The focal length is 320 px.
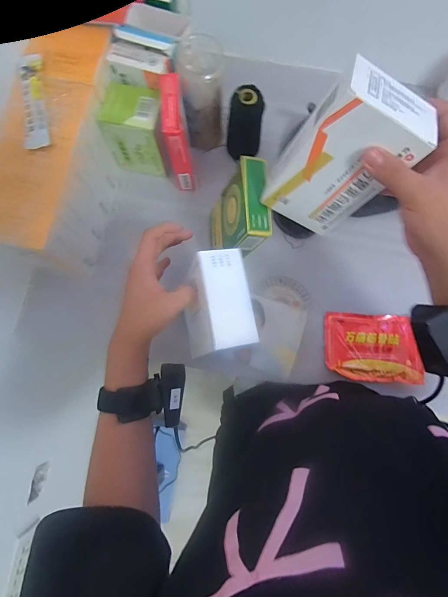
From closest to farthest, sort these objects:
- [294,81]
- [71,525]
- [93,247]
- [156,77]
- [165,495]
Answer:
[71,525] < [156,77] < [93,247] < [294,81] < [165,495]

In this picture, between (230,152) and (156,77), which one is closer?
(156,77)

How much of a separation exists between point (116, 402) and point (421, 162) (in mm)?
366

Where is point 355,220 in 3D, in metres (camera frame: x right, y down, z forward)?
(0.201, -0.119, 0.494)

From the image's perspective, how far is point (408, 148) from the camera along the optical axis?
10.34 inches

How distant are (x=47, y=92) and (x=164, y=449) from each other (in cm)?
112.8

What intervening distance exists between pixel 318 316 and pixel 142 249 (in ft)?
0.903

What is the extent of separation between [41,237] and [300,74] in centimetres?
48.3

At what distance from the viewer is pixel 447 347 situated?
0.926ft

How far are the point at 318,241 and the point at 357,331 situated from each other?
5.90 inches

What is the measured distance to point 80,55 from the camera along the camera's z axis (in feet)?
1.318

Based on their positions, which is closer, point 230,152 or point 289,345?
point 289,345

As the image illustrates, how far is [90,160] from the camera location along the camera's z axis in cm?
43.1

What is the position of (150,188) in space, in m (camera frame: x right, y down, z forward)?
(-0.119, -0.179, 0.525)

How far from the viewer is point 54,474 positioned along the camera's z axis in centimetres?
66.8

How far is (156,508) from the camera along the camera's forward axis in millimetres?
351

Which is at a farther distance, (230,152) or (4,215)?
(230,152)

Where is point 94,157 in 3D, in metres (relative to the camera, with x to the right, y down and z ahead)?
(-0.177, -0.193, 0.442)

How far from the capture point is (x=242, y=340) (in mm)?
332

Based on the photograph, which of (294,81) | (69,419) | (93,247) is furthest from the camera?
(69,419)

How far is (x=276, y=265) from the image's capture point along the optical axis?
50.2 centimetres

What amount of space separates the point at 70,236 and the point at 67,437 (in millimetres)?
489

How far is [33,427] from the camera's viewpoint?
597 mm
